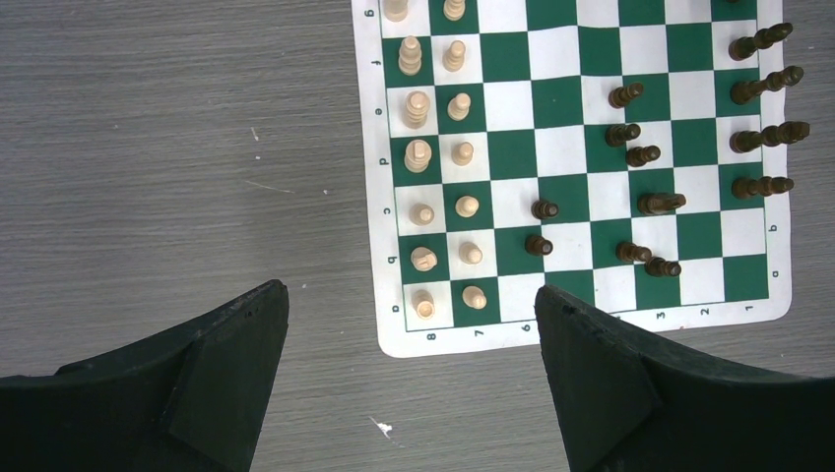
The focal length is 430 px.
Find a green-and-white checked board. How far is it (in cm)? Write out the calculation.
Position in the image: (554, 49)
Opposite edges: (366, 179), (786, 163)
Apparent span = √((786 − 366)² + (179 − 163)²) = 420 px
True span ≈ 33.5 cm
Distance = focal length × true span ÷ apparent span = 430 × 33.5 ÷ 420 = 34.3 cm
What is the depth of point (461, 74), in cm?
32.0
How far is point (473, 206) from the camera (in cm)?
31.0
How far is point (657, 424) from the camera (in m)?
0.074
